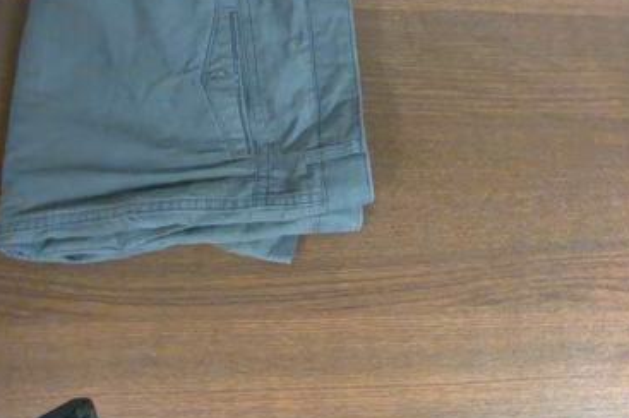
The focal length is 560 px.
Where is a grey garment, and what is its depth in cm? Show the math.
Location: (187, 143)
Opposite edges: (14, 91), (359, 91)
Apparent span = 359 - 14 = 345 px
Real span: about 27.1 cm
Depth = focal length * real span / apparent span = 560 * 27.1 / 345 = 44.0 cm
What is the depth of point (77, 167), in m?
0.416
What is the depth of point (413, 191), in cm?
48.0
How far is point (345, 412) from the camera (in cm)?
43.2
